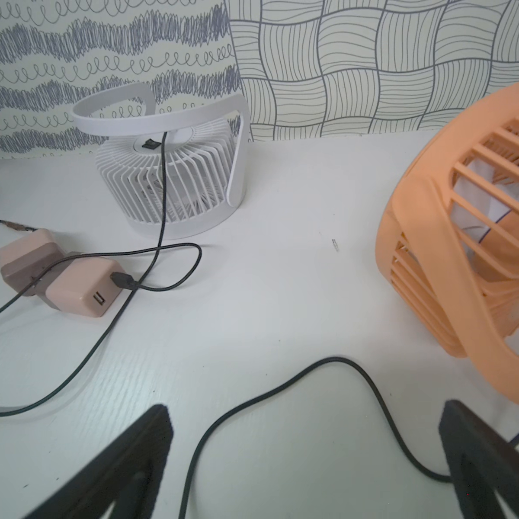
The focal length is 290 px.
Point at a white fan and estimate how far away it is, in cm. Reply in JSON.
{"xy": [204, 154], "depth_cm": 25.6}
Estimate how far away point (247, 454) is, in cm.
16.2
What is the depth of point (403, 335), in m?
0.20
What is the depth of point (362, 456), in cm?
15.8
